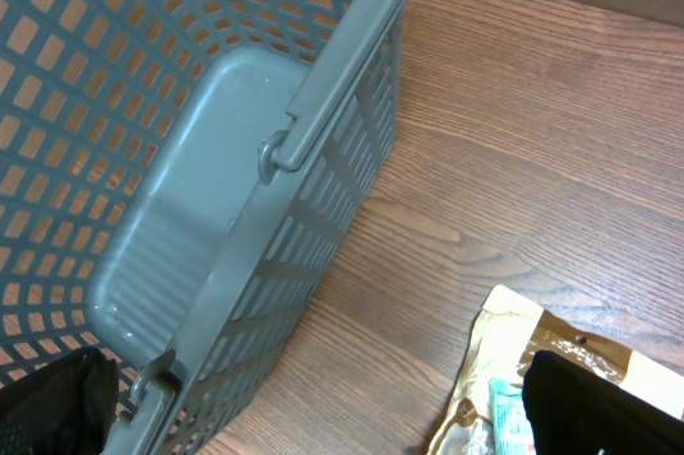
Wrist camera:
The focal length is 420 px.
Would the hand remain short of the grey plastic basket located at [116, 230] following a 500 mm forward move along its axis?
No
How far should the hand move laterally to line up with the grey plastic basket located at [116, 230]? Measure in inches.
8 in left
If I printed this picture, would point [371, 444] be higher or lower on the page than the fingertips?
Lower
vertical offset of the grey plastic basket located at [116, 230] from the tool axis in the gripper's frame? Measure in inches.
5 in down
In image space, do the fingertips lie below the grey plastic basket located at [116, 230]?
Yes
